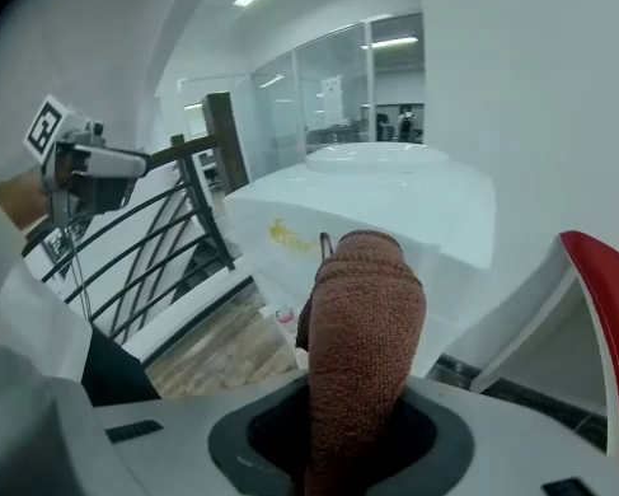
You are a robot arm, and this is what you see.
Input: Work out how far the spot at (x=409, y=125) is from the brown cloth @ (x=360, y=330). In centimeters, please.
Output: The vector from the spot at (x=409, y=125) to the brown cloth @ (x=360, y=330) has a length of 539.2 centimeters.
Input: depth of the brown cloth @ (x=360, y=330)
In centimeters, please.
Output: The brown cloth @ (x=360, y=330) is at a depth of 6.2 centimeters.
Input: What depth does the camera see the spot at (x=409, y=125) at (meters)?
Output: Relative to the camera, the spot at (x=409, y=125) sits at a depth of 3.901 meters.
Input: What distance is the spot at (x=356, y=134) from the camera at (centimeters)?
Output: In this image, the depth of the spot at (x=356, y=134) is roughly 243.9 centimeters.
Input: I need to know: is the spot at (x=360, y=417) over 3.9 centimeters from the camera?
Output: yes
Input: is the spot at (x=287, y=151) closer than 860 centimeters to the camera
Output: yes
